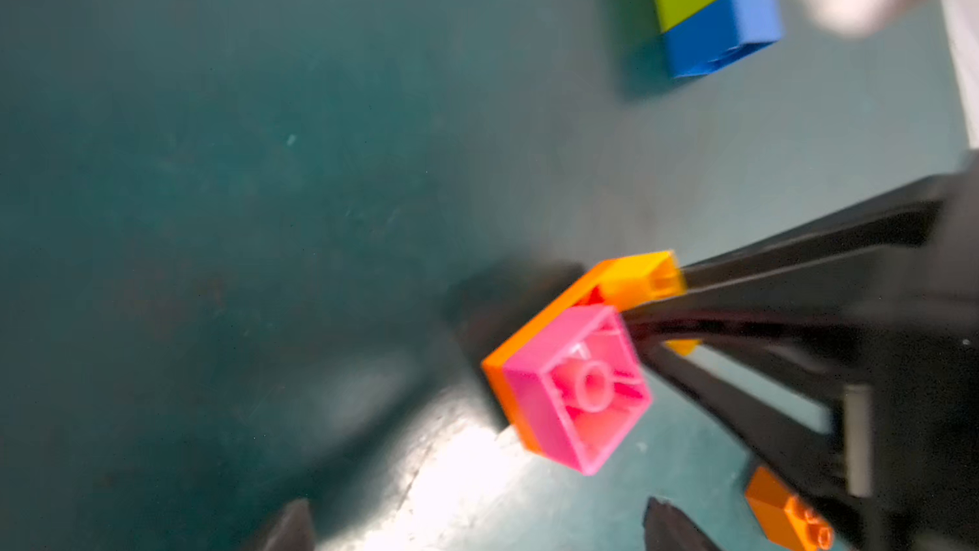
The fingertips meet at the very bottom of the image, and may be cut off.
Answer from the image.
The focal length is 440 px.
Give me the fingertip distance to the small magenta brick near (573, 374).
4.5 cm.
